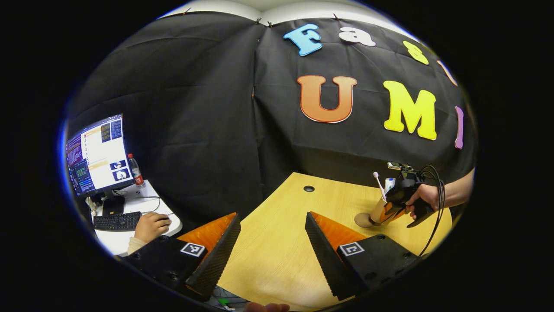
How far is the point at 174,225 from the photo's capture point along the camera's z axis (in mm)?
320

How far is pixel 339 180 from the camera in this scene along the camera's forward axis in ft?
2.247

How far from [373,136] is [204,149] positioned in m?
0.805

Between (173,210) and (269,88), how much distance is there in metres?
0.922

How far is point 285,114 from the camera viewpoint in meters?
0.687

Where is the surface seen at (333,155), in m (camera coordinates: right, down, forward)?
(0.289, -0.020, 0.656)

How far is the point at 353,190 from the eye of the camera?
60.0 cm

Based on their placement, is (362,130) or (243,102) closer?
(362,130)

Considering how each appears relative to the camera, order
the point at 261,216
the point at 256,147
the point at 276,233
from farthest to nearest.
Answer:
the point at 256,147 > the point at 261,216 > the point at 276,233

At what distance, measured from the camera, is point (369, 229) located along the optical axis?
1.104 ft

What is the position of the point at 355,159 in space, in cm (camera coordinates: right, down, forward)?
(39.2, 0.4, 60.4)

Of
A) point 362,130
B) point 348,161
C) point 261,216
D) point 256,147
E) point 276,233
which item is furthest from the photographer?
point 256,147

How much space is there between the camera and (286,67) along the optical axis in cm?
60.2

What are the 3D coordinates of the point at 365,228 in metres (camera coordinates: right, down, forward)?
(0.312, 0.274, 0.347)

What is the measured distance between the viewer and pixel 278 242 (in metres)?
0.324

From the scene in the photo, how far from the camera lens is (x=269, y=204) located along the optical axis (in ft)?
1.632

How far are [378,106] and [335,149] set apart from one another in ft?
1.101

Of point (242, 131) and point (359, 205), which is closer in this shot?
point (359, 205)

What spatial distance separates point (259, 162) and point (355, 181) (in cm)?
57.3

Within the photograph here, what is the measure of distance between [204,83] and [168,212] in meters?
0.651

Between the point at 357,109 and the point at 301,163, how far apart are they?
0.442m

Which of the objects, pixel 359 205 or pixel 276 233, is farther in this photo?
pixel 359 205

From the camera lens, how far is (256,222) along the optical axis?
39.9cm
